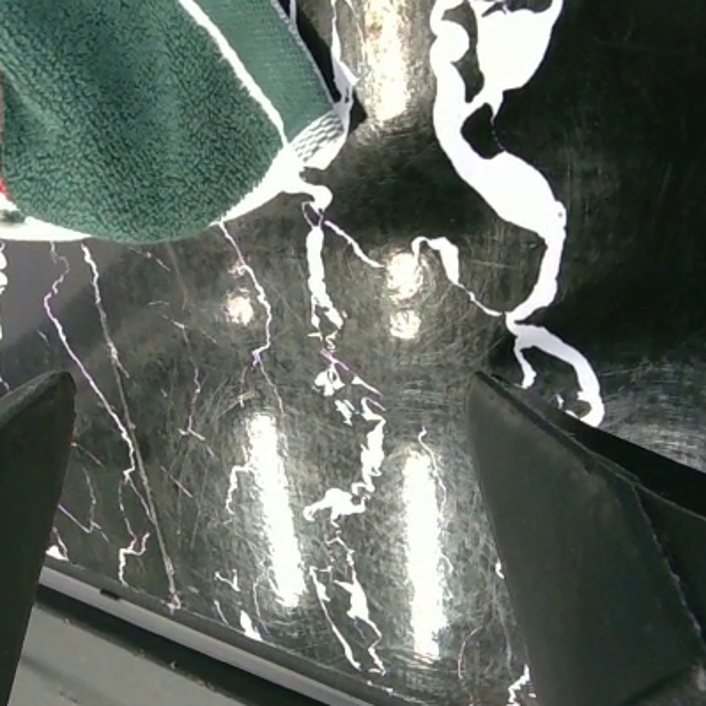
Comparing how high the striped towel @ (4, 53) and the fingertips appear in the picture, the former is higher.
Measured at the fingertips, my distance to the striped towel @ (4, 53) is 9.2 cm.
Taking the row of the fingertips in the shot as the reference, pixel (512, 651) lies below it.
